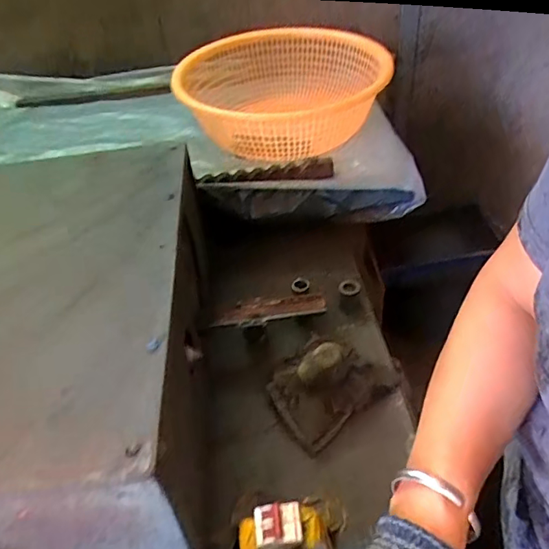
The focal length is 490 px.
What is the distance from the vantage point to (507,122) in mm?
1408

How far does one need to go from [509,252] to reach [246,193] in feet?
1.671

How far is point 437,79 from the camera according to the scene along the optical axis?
4.317 ft

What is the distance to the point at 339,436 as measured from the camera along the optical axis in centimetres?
61.5

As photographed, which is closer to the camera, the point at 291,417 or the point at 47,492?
the point at 47,492

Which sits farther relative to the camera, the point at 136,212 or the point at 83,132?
the point at 83,132

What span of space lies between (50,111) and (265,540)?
1.022 m

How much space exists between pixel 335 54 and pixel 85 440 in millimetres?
922

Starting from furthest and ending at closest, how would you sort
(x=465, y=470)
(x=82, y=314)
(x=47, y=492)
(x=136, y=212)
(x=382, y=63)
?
1. (x=382, y=63)
2. (x=136, y=212)
3. (x=82, y=314)
4. (x=47, y=492)
5. (x=465, y=470)

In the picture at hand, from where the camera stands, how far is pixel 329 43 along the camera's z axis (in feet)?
3.439

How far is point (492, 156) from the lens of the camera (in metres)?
1.442

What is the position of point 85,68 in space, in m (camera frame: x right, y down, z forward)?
(-0.444, -0.485, 1.156)

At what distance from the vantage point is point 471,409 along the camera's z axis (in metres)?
0.349

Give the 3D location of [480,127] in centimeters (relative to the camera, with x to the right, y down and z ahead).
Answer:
(58.9, -41.9, 140.5)

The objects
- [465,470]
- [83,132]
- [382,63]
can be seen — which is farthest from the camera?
[83,132]

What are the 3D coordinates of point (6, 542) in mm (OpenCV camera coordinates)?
(-219, 219, 402)

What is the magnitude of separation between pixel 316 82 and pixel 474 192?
26.39 inches

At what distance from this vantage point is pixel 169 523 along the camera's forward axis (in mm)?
415

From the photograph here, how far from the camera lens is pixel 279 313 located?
70.5cm

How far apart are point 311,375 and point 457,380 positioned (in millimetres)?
272

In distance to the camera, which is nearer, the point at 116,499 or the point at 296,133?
the point at 116,499

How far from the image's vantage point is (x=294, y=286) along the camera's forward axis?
72.5 cm

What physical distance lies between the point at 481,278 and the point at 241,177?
0.522 metres
